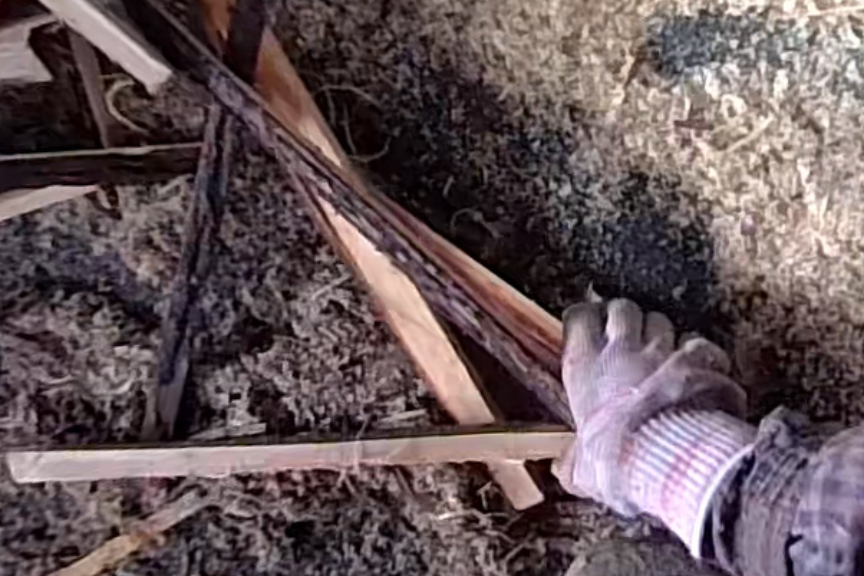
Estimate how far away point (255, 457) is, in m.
0.49
